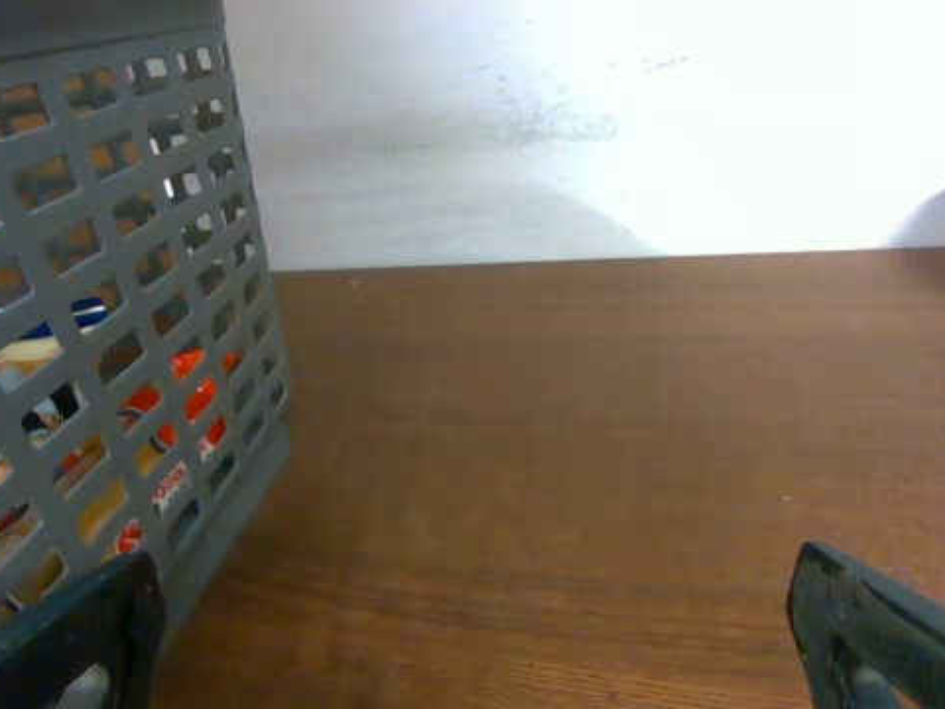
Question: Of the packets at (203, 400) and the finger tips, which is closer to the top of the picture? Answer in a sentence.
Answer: The packets at (203, 400) is closer to the top edge than the finger tips.

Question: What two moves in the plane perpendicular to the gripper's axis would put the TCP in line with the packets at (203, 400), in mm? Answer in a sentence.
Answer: Aligning the claw with the packets at (203, 400) in the tool frame takes 134 millimeters left and 83 millimeters down.

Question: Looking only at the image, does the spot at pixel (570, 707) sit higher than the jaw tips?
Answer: No.

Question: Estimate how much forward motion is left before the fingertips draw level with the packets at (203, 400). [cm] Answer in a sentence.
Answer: The axial distance from the jaws to the packets at (203, 400) is 19.7 centimeters.

